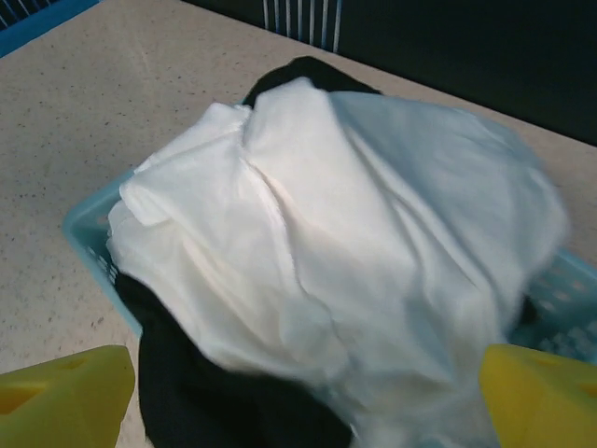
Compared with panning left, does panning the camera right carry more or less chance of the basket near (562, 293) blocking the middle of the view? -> More
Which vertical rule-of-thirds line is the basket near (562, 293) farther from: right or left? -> Left
